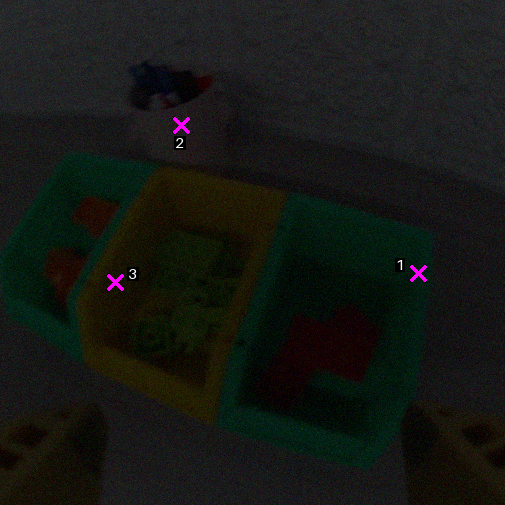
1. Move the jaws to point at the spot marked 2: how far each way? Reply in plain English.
That's 2.8 in to the left and 2.1 in up.
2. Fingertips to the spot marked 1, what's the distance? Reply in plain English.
About 7.3 in straight-line.
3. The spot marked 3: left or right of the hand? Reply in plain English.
Hmm, left.
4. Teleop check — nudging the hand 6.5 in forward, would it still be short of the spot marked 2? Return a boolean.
True
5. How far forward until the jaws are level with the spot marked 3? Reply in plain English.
The spot marked 3: 6.4 in.
